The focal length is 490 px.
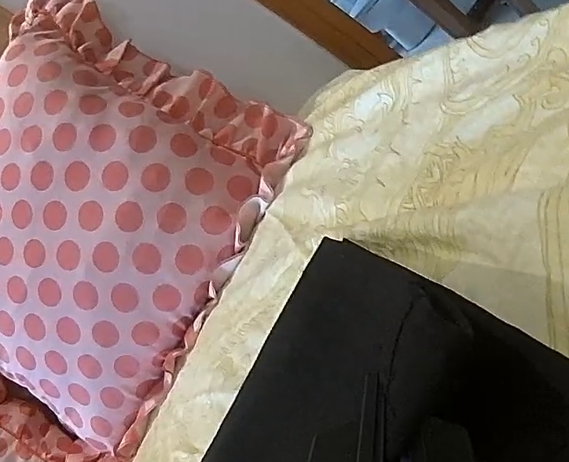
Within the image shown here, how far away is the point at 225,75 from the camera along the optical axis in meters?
0.629

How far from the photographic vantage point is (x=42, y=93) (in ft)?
1.475

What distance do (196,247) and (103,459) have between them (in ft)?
1.004

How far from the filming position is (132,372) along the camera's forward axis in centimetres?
46.2

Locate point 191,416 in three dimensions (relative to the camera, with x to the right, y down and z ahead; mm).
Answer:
(-71, 130, 328)

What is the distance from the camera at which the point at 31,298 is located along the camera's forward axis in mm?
447

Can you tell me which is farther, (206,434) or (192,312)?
(192,312)

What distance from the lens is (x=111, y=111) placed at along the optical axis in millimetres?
456

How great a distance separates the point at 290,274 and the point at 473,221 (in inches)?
5.89

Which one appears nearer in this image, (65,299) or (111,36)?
(65,299)

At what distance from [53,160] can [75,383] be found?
0.225 metres

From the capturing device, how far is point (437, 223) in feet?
0.616

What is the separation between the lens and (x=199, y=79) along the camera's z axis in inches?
19.97

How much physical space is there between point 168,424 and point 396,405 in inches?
13.26

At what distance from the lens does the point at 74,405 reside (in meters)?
0.476

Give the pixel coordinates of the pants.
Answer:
(471, 365)

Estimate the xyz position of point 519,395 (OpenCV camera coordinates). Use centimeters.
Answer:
(5.6, 4.0, 10.2)

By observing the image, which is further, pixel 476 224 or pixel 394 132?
pixel 394 132
